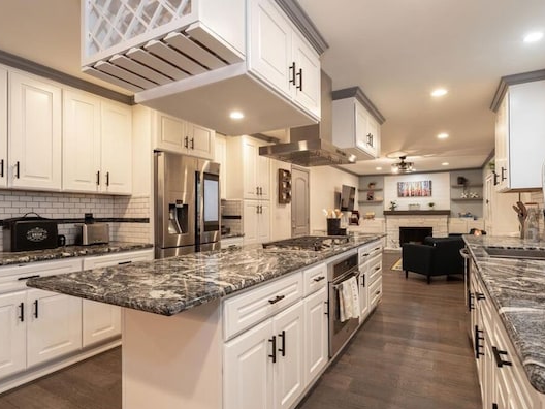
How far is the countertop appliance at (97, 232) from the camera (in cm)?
308.5
